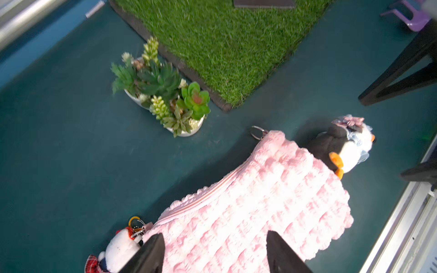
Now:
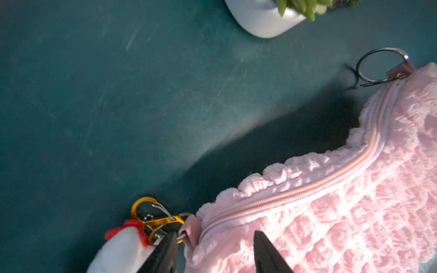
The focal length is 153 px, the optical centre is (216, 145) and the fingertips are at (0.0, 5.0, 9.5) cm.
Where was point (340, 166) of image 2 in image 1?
[208, 191]
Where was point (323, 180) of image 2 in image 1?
[200, 198]
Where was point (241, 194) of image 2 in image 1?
[169, 209]
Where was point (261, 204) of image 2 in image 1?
[174, 212]
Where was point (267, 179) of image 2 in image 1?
[180, 201]
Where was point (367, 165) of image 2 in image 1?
[224, 189]
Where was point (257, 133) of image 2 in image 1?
[192, 179]
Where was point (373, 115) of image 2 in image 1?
[246, 161]
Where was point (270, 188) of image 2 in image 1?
[181, 205]
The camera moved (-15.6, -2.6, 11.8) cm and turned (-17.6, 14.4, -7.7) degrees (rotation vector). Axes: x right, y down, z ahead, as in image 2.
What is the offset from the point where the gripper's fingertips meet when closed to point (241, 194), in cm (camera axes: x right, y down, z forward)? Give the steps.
Match in image 1: (169, 209)
Lens distortion: small
With the camera's turn undone = (169, 209) rotated by (17.6, -14.4, 7.7) degrees = (122, 153)
Shift in x = 122 − 241 = -119 px
Pixels from centre = 122 − 216 = -94 px
Depth = (focal length × move right − pixels from centre × move ahead) ÷ shift = (153 × (-15.6) − (-94) × 11.8) ÷ (-119) = (-2386.8 − (-1109.2)) ÷ (-119) = -1277.6 ÷ (-119) = 10.7 cm
Right of the camera ≈ 1.8 cm
Down from the camera ≈ 3.2 cm
From the fingertips = (right, down, depth) − fingertips = (1.8, 3.2, 10.7) − (0.0, 5.0, 9.5) = (1.8, -1.8, 1.2) cm
Is that point where the fingertips would close? no
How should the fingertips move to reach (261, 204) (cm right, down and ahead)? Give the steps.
Match in image 1: (174, 212)
Lens distortion: small
With the camera's turn undone = (174, 212) rotated by (17.6, -14.4, 7.7) degrees = (128, 157)
Shift in x = 128 − 261 = -133 px
Pixels from centre = 128 − 216 = -88 px
Depth = (focal length × move right − pixels from centre × move ahead) ÷ shift = (153 × (-15.6) − (-88) × 11.8) ÷ (-133) = (-2386.8 − (-1038.4)) ÷ (-133) = -1348.4 ÷ (-133) = 10.1 cm
Right of the camera ≈ 3.0 cm
Down from the camera ≈ 3.6 cm
From the fingertips = (right, down, depth) − fingertips = (3.0, 3.6, 10.1) − (0.0, 5.0, 9.5) = (3.0, -1.4, 0.6) cm
Is that point where the fingertips would close? maybe
